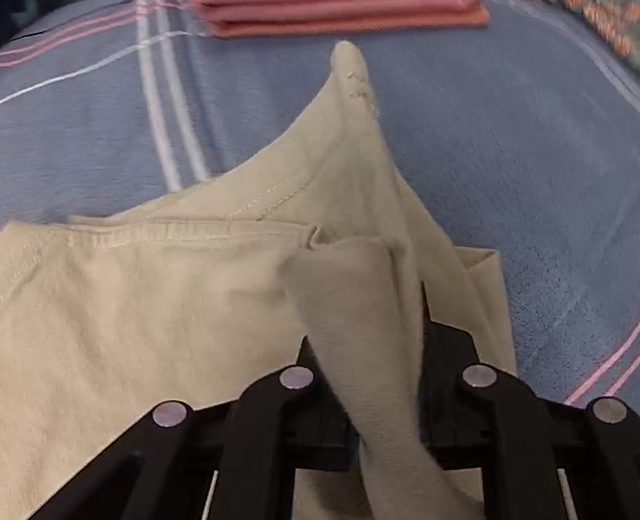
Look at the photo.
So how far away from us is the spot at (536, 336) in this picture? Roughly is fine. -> Maybe 0.20 m.
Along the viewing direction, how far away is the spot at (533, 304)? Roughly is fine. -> The depth is 0.20 m.
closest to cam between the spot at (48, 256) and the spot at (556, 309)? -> The spot at (48, 256) is nearer the lens.
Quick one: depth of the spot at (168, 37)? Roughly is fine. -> Close to 0.22 m.
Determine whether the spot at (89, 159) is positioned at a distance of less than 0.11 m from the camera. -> no
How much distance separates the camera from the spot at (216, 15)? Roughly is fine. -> The camera is 0.20 m from the spot at (216, 15).
